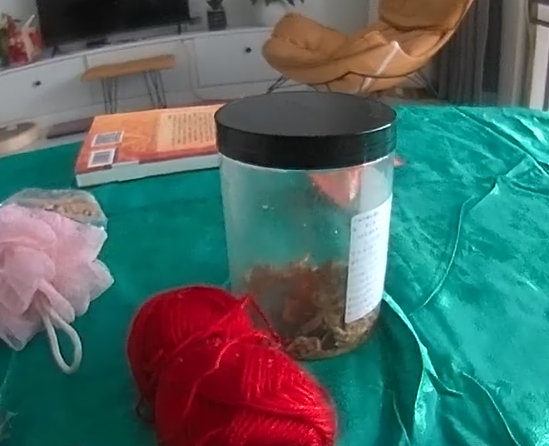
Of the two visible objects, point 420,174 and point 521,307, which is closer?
point 521,307

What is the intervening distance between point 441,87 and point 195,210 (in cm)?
259.6

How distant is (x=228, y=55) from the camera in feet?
9.027

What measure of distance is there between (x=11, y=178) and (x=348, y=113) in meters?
0.448

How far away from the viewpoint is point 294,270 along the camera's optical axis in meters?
0.229

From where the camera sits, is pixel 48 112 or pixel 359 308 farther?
pixel 48 112

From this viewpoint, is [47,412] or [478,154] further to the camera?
[478,154]

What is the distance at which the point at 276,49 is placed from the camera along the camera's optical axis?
2.116 meters

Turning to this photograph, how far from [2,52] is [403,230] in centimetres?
300.6

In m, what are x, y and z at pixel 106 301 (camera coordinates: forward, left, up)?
(0.302, 0.104, -0.046)

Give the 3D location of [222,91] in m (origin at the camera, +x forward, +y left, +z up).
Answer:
(2.812, 0.286, 0.748)

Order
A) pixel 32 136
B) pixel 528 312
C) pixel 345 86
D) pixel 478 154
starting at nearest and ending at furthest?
pixel 528 312
pixel 478 154
pixel 345 86
pixel 32 136

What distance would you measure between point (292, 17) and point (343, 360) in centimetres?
219.2

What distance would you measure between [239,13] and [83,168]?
102.47 inches

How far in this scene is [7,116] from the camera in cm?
265.7

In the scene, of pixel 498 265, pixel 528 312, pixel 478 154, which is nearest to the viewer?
pixel 528 312

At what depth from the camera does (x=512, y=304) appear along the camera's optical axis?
279mm

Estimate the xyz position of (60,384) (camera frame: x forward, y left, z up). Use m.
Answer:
(0.238, 0.111, -0.080)

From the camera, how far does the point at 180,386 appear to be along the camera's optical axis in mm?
164

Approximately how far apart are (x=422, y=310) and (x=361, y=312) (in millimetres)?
53

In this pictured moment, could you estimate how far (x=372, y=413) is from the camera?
213mm

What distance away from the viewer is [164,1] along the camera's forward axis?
106.29 inches

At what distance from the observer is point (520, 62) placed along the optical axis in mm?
2246
